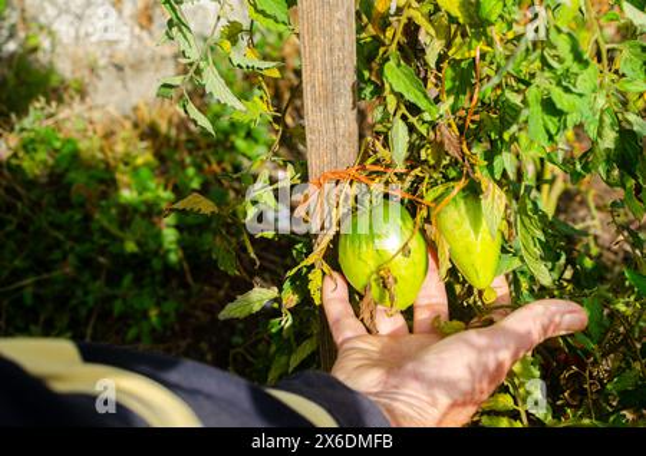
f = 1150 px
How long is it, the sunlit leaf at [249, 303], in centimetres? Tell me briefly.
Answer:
Estimated 5.0 cm.
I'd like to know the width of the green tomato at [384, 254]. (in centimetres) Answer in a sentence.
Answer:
That'd be about 6.0 cm.
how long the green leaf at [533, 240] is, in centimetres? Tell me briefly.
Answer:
Around 6.5 cm long.
